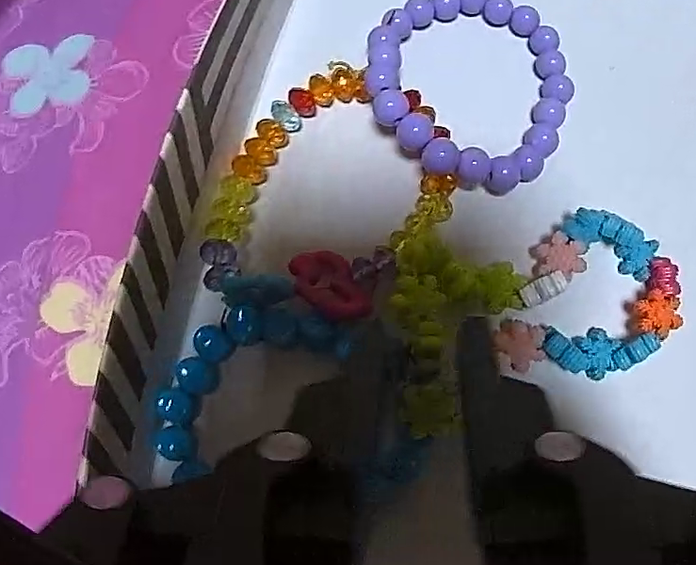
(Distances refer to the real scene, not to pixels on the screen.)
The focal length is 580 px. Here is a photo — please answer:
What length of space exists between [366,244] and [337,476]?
80mm

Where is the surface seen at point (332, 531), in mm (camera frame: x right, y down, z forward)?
(-3, 35, 76)

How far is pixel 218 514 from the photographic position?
2.91 inches

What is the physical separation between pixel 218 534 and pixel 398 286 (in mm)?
84

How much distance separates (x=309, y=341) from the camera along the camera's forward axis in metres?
0.143

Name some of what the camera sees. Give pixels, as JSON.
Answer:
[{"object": "multicolour bead bracelet", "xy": [237, 196]}, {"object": "purple bead bracelet", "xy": [553, 83]}, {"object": "blue bead bracelet", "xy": [186, 394]}, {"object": "blue flower bracelet", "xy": [623, 243]}, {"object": "green bead bracelet", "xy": [435, 281]}]

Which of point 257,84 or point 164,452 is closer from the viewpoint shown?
point 164,452

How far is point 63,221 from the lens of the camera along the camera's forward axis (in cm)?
16.1

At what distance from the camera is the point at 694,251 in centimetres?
14.8

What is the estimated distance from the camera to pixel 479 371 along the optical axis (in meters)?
0.102

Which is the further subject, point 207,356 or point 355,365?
point 207,356

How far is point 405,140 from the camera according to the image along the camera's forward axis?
0.144 metres

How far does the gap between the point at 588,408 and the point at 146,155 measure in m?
0.144

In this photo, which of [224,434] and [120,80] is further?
[120,80]

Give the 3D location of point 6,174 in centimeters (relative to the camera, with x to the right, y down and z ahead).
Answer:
(-11.4, -3.0, 16.5)

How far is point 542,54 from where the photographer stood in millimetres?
157

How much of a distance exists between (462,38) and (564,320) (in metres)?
0.092

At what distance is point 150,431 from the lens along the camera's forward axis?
0.135 meters
